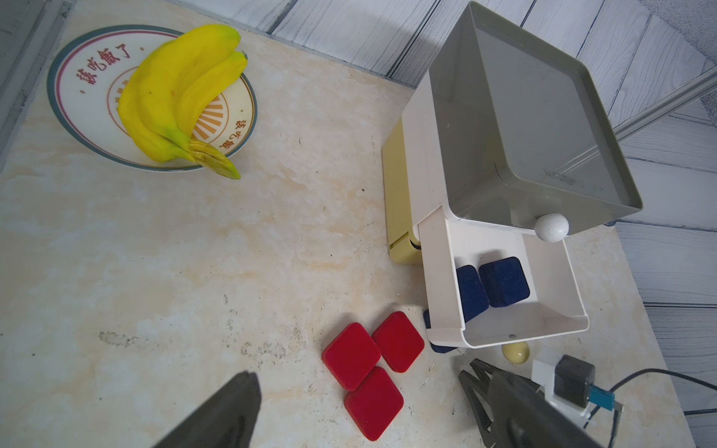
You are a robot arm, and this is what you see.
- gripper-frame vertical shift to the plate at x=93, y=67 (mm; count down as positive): -121
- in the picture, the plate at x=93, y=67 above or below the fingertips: above
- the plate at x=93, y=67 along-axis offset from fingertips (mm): 279
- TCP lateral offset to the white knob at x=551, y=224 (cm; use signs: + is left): -18.1
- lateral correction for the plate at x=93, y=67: left
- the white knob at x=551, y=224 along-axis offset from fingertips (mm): 163
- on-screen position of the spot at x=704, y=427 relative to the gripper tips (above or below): below
